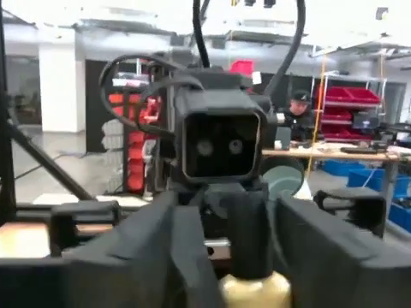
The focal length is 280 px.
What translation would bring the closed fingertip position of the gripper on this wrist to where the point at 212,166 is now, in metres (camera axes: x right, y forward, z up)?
(-0.002, 0.053, 0.012)

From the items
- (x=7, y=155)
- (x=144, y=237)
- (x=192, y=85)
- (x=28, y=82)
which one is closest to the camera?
(x=144, y=237)

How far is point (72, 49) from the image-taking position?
4.69 meters

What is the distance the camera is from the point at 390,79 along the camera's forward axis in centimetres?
498.5

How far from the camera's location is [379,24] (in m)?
4.50

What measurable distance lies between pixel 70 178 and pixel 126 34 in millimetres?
4784

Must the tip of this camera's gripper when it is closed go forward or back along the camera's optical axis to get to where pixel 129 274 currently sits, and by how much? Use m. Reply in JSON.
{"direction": "back", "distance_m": 0.052}

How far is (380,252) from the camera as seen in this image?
2.46 inches

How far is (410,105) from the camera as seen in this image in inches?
189.30

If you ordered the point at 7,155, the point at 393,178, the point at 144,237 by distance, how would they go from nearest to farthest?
1. the point at 144,237
2. the point at 7,155
3. the point at 393,178

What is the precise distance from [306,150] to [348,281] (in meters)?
2.51

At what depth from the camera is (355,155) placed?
2413 mm

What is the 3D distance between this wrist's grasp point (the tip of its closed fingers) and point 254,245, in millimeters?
21

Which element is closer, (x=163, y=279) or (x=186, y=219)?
(x=163, y=279)

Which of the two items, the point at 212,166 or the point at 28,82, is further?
the point at 28,82

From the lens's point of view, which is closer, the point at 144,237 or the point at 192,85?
the point at 144,237

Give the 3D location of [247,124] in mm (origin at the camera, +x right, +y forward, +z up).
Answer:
(23, 156, 16)

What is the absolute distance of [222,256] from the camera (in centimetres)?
14.1

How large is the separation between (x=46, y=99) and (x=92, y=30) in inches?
57.04

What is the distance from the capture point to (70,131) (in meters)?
4.92

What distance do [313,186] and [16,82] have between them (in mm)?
5024

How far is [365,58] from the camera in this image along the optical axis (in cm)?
500.0

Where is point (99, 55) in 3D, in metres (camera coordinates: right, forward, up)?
(-1.862, 4.762, 1.723)

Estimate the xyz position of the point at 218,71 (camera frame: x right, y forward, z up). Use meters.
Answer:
(0.010, 0.218, 0.065)

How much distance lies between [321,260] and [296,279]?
18mm

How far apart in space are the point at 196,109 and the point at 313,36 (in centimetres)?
544.3

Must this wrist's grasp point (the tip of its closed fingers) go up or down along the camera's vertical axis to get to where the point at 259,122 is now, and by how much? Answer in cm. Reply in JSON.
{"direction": "up", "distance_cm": 3.7}
